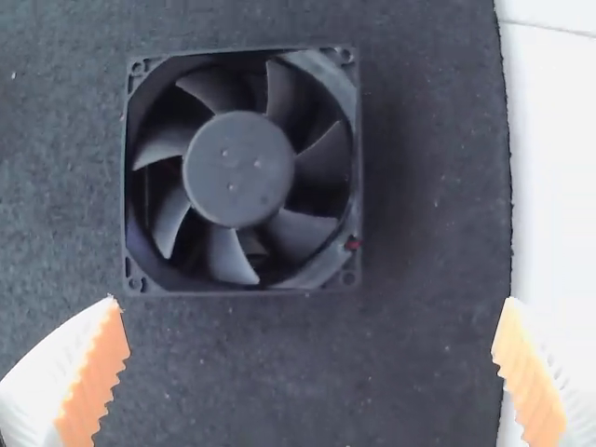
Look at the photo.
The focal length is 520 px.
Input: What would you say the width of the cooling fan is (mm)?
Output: 93 millimetres.
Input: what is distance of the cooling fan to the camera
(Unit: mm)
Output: 192 millimetres.
